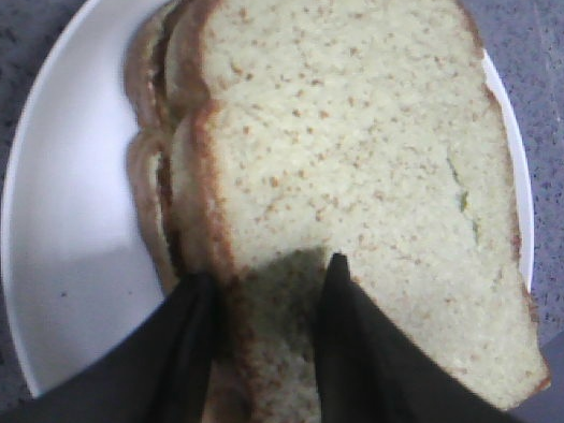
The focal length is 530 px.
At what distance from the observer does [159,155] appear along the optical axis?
12.9 centimetres

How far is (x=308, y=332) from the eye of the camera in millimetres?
127

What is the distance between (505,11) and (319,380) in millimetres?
196

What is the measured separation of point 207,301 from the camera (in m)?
0.113

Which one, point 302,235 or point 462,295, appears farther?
point 462,295

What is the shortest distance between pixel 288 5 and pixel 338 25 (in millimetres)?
15

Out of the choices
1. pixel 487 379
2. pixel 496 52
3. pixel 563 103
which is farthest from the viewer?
pixel 563 103

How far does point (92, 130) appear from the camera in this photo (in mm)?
136

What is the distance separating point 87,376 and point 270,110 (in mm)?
72

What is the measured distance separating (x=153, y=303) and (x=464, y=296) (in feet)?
0.296

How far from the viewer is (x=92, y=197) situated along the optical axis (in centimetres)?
13.7

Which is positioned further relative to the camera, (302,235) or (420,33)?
(420,33)

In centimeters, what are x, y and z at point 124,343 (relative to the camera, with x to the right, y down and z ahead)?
(-2.6, 2.2, 8.9)

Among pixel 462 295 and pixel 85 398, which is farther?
pixel 462 295

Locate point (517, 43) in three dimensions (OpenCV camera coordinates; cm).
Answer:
(10.8, -7.7, 24.2)

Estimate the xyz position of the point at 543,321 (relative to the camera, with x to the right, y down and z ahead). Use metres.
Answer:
(0.120, 0.051, 0.247)

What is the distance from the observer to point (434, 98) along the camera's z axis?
15.3cm

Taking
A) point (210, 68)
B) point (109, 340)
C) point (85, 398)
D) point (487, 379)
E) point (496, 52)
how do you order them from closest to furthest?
point (85, 398), point (210, 68), point (109, 340), point (487, 379), point (496, 52)

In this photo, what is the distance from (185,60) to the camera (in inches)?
4.64

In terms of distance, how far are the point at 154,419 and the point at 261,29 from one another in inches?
3.52

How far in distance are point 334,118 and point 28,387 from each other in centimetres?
10.1

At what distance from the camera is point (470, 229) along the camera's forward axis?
16.0 cm

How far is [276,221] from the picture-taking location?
0.124m
